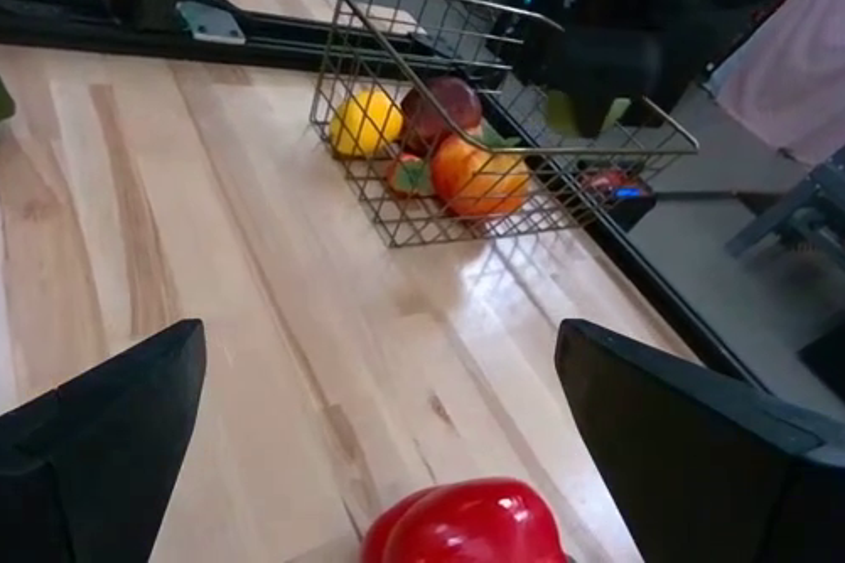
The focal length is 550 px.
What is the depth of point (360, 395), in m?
0.317
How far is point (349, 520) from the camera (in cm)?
26.5
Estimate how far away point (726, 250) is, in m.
2.582
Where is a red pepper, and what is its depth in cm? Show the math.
Location: (474, 521)
Edge pixels: (376, 520), (554, 520)
Size in pixels = 554 − 376 = 178 px
Real size ≈ 7.4 cm
Distance from the camera = focal length × real size ÷ size in pixels = 550 × 7.4 ÷ 178 = 22.9 cm
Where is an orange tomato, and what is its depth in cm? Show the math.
Location: (459, 160)
Edge pixels: (432, 168), (525, 196)
Size in pixels = √((525 − 432)² + (196 − 168)²) = 97 px
Real size ≈ 8.3 cm
Distance from the camera = focal length × real size ÷ size in pixels = 550 × 8.3 ÷ 97 = 47.1 cm
